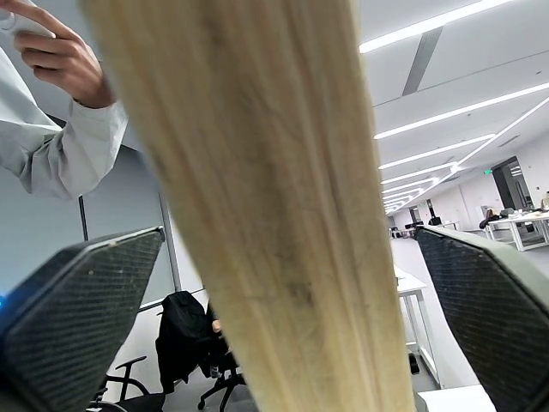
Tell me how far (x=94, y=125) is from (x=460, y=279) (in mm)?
498

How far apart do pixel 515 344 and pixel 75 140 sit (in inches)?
22.22

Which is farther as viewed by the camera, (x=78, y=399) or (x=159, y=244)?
(x=159, y=244)

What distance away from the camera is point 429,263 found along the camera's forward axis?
9.0cm

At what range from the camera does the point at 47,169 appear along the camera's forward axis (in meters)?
0.500

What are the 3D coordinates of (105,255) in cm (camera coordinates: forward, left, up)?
(6.7, 4.6, -0.9)

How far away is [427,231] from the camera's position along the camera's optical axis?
3.55 inches

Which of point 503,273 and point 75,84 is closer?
point 503,273

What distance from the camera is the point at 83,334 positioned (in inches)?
2.36

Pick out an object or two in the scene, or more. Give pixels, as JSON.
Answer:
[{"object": "pale wooden bar", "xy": [284, 190]}]

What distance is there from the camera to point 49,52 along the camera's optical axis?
30.4 centimetres

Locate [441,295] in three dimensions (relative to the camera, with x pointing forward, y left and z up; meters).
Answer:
(0.084, -0.050, -0.025)

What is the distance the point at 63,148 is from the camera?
0.450m

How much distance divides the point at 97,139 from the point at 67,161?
0.105m

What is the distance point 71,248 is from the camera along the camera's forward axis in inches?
2.48

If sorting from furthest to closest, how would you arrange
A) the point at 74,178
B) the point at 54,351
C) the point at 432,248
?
the point at 74,178, the point at 432,248, the point at 54,351

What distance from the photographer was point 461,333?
0.075 metres

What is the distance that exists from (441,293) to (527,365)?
0.032m
